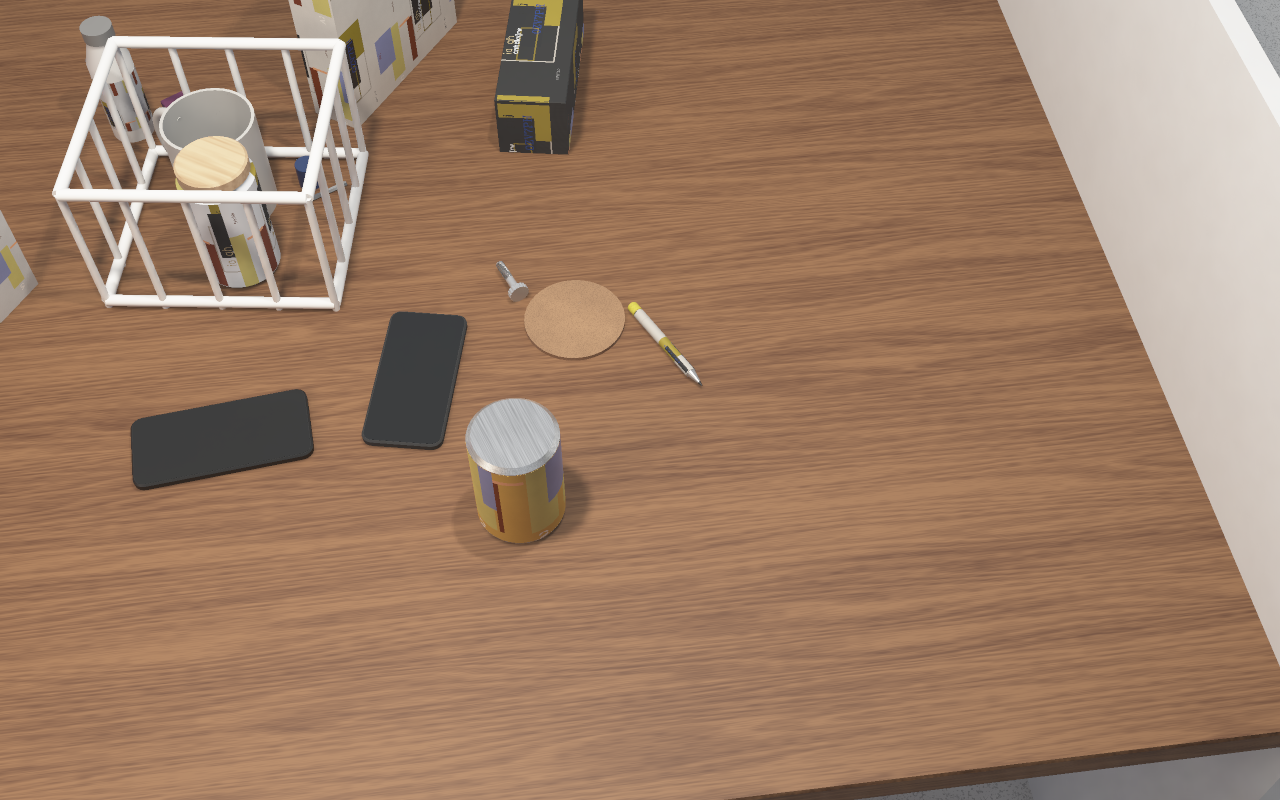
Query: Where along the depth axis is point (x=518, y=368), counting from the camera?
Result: 1.30 m
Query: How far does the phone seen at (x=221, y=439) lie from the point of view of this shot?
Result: 1.24 m
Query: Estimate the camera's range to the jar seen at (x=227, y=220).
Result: 1.28 m
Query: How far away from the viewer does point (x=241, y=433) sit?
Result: 1.24 m
